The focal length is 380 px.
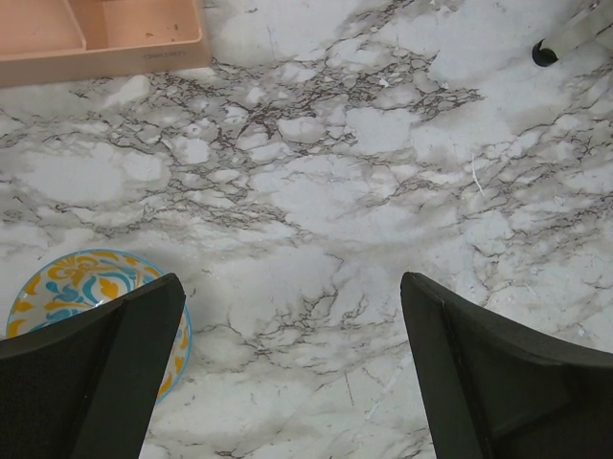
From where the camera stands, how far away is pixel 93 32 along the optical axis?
278 millimetres

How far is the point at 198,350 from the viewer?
1.031 ft

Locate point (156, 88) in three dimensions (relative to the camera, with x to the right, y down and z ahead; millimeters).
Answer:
(-128, -122, 310)

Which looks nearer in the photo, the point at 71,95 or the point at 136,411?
the point at 136,411

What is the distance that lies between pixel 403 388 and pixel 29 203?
1.153ft

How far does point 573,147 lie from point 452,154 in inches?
4.56

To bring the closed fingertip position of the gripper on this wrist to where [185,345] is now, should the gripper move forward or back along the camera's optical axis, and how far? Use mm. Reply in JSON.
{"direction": "forward", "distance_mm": 120}

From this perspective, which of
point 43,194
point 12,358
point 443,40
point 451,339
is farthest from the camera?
point 443,40

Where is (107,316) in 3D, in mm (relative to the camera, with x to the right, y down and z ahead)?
(-53, 22, 97)

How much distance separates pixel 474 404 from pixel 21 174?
0.36 m

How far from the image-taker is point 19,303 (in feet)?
0.82

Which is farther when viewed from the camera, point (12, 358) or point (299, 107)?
point (299, 107)

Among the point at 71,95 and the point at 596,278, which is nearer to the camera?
the point at 71,95

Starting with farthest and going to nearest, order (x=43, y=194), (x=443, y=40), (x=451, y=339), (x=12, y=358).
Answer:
(x=443, y=40), (x=43, y=194), (x=451, y=339), (x=12, y=358)

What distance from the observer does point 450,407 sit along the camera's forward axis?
100 mm

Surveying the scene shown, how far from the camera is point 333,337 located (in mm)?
323

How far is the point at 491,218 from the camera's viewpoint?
13.16 inches

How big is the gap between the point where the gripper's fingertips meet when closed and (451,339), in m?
0.07

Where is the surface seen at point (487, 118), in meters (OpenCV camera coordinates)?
(0.158, -0.104, 0.333)

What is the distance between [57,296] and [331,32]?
0.30 meters

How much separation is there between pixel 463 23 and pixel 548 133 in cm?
12.6

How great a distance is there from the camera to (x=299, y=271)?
1.052 feet

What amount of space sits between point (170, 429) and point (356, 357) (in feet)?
0.55

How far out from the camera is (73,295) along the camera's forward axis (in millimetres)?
285

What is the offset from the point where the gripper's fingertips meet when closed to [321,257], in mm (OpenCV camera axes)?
(17, 1, 173)

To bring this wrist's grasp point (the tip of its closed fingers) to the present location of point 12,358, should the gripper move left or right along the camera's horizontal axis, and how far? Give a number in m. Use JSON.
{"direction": "left", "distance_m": 0.047}

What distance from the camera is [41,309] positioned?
26.5 cm
